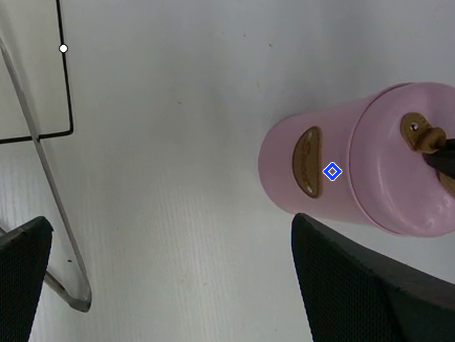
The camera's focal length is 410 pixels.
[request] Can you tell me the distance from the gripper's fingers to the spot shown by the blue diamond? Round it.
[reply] 20 cm
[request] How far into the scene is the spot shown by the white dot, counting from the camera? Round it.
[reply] 36 cm
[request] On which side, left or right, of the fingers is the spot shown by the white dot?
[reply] left
